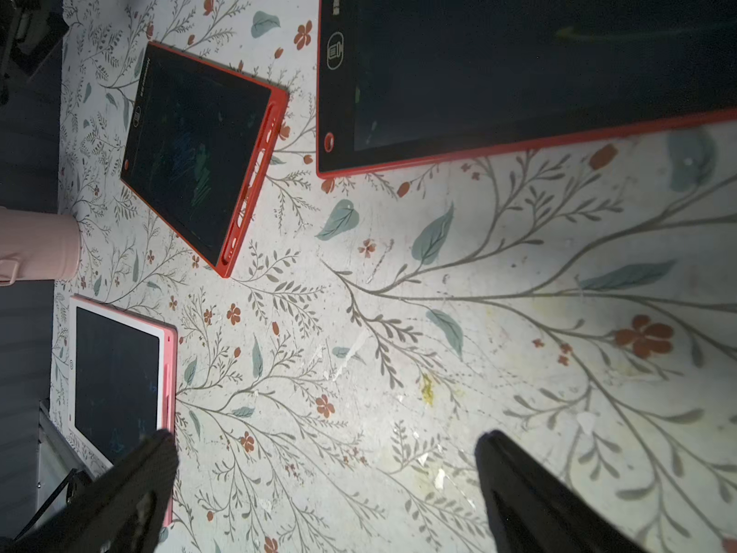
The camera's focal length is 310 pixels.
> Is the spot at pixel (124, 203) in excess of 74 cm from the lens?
no
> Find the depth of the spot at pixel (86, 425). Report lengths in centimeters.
38 cm
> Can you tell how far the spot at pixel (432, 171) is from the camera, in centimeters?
17 cm
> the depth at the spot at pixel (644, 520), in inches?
5 in
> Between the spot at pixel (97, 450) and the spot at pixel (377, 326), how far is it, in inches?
17 in
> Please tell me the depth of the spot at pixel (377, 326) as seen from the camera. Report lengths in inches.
7 in
